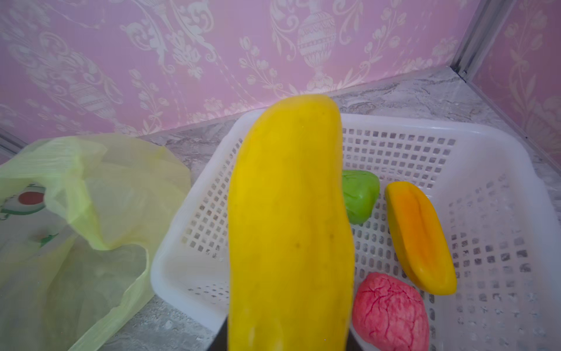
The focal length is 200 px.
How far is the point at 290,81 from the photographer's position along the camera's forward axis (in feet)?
1.550

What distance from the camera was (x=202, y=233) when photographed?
25.9 centimetres

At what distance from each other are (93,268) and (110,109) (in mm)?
365

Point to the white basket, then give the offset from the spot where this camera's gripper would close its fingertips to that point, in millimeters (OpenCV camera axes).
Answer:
(455, 134), offset (200, -90, 132)

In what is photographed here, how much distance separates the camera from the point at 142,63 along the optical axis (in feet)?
1.399

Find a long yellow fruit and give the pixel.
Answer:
[288,213]

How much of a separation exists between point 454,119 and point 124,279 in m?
0.631

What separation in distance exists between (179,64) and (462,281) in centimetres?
57.6

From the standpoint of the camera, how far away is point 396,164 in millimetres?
280

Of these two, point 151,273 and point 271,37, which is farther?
point 271,37

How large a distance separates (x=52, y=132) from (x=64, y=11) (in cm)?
37.2

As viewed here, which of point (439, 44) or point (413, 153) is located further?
point (439, 44)

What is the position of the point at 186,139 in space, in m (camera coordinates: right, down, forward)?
(-0.242, -0.074, 0.497)

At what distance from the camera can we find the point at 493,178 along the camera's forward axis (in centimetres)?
20.8

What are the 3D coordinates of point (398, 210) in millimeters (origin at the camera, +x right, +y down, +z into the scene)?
(142, 45, 240)

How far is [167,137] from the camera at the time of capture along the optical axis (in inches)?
20.39

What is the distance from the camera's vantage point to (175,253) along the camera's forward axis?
227 millimetres

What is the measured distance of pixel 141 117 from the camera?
0.531 metres

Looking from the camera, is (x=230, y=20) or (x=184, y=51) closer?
(x=230, y=20)
